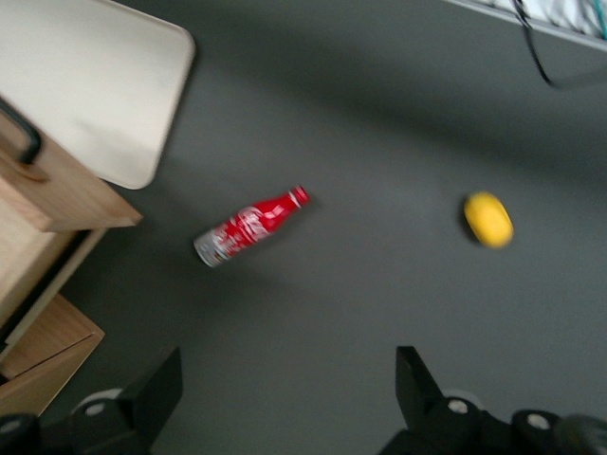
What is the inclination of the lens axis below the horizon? Approx. 83 deg.
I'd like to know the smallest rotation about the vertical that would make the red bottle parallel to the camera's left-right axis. Approx. 30 deg.
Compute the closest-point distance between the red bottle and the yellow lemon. Approx. 23.9 cm.
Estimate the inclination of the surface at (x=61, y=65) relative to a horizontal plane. Approx. 0 deg.
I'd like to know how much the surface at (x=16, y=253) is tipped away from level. Approx. 9 deg.
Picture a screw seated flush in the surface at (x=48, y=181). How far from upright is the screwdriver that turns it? Approx. 87 deg.
